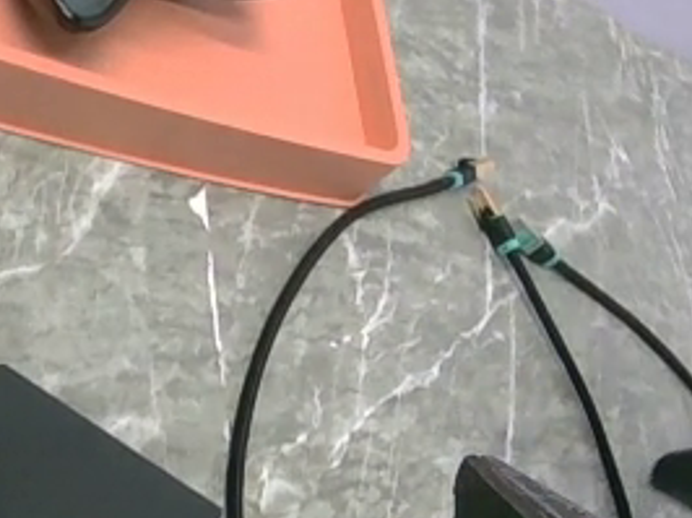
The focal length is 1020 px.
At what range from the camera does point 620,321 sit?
67.5 cm

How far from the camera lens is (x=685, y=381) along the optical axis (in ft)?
2.31

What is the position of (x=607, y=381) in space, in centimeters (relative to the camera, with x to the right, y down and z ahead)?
(15.5, 7.5, 63.6)

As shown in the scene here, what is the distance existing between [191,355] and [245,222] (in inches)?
3.17

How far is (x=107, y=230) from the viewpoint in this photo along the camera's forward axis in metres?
0.41

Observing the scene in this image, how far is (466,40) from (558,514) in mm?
594

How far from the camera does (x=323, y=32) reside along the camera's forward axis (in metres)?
0.55

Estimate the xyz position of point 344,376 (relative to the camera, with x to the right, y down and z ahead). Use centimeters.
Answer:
(-0.1, 5.5, 47.6)

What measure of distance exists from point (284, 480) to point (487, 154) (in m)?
0.29

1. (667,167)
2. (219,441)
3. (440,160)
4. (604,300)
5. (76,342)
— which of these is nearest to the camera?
(76,342)

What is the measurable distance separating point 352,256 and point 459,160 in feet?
0.44

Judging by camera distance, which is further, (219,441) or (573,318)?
(573,318)

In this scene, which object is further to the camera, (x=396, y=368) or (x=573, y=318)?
(x=573, y=318)

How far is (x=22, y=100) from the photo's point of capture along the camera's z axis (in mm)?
385

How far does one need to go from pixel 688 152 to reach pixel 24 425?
2.205ft

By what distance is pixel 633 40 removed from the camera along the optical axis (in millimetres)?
876

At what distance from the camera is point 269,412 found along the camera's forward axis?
434 mm

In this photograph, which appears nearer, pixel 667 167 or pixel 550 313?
pixel 550 313

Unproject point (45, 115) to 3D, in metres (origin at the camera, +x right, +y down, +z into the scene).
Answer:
(-0.119, -0.057, 0.397)

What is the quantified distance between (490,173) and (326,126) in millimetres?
154

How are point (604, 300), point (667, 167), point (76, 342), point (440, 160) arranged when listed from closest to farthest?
point (76, 342) < point (440, 160) < point (604, 300) < point (667, 167)

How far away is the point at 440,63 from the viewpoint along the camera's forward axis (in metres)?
0.65

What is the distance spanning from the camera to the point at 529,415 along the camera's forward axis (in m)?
0.57
